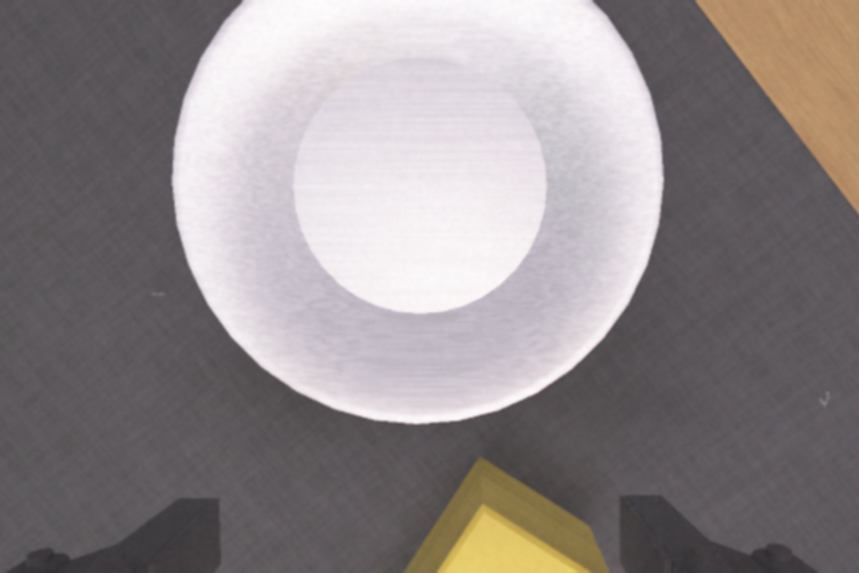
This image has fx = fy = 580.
The end effector points straight at the plate seen at 417,194 after shifting 0.3 centimetres left and 9.1 centimetres up.
Relative to the end effector, the surface at 605,225 falls on the right.
From the current fingertip position, the surface at 61,327 is reached by moving 13.0 centimetres left, 4.6 centimetres up and 5.6 centimetres forward.
From the hand camera's perspective, the surface at 605,225 is offset from the gripper centerline by 8.1 centimetres up.
Counting only the direction the gripper points, the plate seen at 417,194 is ahead of the jaw tips by 4.9 centimetres.
The forward offset of the surface at 605,225 from the gripper's fingertips along the tool axis is 3.8 centimetres.
